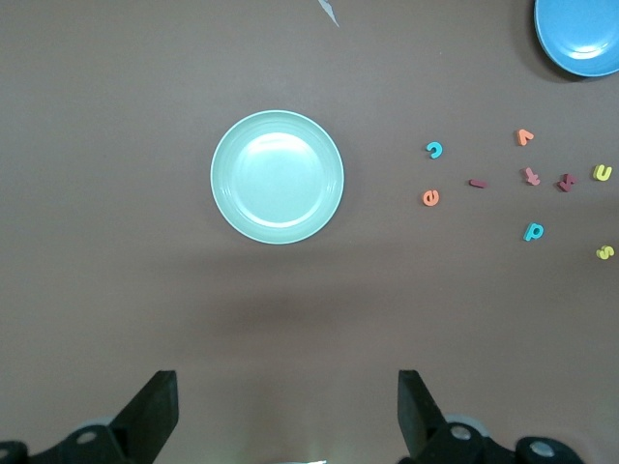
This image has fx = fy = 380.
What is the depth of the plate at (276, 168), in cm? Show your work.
True size ≈ 19.8 cm
Edges: (277, 110), (277, 244)
Apparent size = 244 - 110 = 134 px
Distance from the camera = focal length × true size / apparent size = 380 × 19.8 / 134 = 56.1 cm
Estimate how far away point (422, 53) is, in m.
0.562
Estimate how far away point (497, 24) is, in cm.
56.1
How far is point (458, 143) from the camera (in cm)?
59.2
